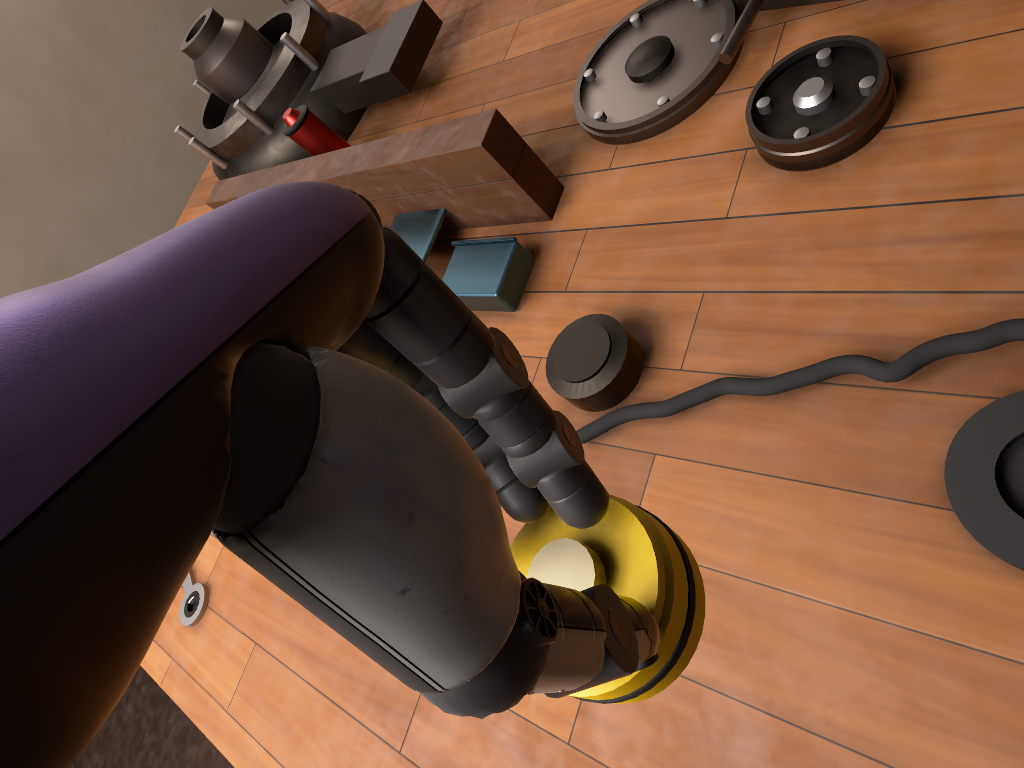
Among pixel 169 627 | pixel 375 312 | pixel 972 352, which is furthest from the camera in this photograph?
pixel 169 627

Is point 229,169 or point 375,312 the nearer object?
point 375,312

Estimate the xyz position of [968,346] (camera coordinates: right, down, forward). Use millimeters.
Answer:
(375, -31, 534)

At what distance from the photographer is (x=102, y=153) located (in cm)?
312.6

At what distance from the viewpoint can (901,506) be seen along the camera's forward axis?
1.788 feet

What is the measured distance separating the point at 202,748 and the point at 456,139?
2209 millimetres

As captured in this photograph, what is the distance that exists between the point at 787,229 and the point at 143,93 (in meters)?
3.534

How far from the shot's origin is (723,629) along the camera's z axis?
0.589m

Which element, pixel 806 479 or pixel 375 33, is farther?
pixel 375 33

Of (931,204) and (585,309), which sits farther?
(585,309)

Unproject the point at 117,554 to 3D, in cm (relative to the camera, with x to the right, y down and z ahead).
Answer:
(-5.4, 2.3, 8.9)

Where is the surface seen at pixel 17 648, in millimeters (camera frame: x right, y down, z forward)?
(-59, 32, 78)

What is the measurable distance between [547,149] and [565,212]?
0.505 ft

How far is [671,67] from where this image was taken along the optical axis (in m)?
0.915

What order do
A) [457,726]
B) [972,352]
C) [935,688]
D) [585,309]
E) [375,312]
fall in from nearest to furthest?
1. [375,312]
2. [935,688]
3. [972,352]
4. [457,726]
5. [585,309]

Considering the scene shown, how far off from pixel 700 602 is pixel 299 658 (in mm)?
778

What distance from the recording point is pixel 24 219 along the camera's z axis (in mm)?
2929

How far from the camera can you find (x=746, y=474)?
634 mm

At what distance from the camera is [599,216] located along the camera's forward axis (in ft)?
2.973

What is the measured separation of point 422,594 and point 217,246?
0.085 m

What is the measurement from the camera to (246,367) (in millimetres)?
124

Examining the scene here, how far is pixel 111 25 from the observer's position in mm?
3103
